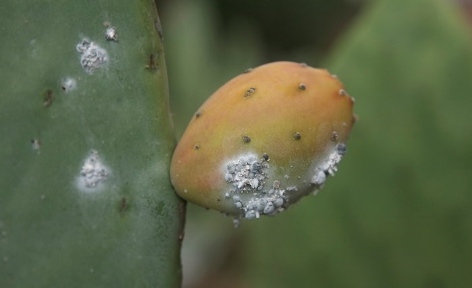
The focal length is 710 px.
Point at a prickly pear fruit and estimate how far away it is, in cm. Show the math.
Location: (263, 140)
Endpoints: (177, 193), (344, 90)
Size in the image = sqrt((344 - 177)^2 + (193 - 90)^2) = 196 px
True size ≈ 6.8 cm
Depth = focal length * true size / size in the image = 710 * 6.8 / 196 = 24.6 cm
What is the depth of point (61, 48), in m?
0.262
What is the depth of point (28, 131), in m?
0.268
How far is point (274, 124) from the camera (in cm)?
24.0
